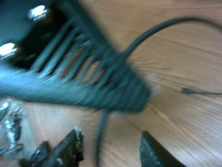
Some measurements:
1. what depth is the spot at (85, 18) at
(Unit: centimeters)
Approximately 7.1cm
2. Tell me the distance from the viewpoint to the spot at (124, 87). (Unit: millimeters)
Approximately 70mm
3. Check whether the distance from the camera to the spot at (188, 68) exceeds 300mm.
Yes
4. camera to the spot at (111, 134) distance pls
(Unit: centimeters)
Approximately 46.5cm
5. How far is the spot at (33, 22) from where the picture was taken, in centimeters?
Approximately 6.8cm
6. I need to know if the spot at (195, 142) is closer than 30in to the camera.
Yes
